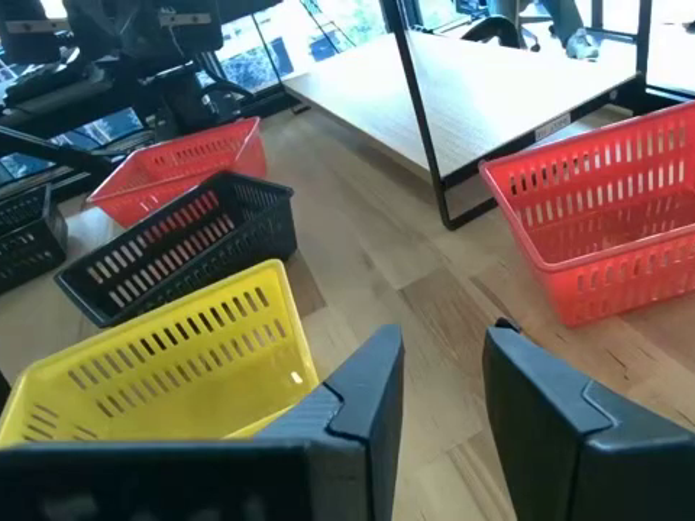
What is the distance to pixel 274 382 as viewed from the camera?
0.283m

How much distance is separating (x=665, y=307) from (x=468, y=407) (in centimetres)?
12.0

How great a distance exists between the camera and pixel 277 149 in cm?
58.1

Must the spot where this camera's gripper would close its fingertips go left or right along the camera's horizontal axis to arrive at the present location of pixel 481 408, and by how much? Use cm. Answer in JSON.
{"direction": "right", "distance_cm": 4.4}

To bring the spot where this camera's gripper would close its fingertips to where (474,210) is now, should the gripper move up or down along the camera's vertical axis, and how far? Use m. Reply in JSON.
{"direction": "up", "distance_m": 0.057}

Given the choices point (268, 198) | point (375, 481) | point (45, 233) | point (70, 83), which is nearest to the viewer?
point (375, 481)

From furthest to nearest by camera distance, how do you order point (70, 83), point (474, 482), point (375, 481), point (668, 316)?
point (70, 83) → point (668, 316) → point (474, 482) → point (375, 481)

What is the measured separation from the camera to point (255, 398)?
0.913 feet

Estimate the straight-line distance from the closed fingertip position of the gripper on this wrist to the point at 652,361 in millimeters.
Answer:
172

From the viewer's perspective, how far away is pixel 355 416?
0.208ft

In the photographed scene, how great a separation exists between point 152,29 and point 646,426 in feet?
1.776

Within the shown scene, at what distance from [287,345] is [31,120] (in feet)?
2.949

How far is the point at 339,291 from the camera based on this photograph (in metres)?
0.334

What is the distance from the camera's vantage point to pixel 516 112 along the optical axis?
1.242ft

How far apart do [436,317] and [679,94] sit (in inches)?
11.48

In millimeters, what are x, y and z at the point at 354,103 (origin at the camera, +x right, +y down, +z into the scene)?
(8, -168, 506)

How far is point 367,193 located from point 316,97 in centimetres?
19.1

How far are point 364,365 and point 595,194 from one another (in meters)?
0.277

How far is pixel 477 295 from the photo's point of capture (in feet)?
0.948

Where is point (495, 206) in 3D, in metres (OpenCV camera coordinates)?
(0.115, -0.042, 0.353)

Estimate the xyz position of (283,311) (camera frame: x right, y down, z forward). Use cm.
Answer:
(-3.8, 3.1, 29.1)

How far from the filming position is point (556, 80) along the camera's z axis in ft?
1.315

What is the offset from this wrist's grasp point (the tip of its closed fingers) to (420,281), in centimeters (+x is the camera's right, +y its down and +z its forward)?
(2.7, -0.5, 20.9)

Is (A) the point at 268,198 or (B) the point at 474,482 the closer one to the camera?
(B) the point at 474,482

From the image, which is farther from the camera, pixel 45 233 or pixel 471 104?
pixel 45 233

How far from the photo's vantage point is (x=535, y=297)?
0.273 meters

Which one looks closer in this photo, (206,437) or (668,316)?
(668,316)
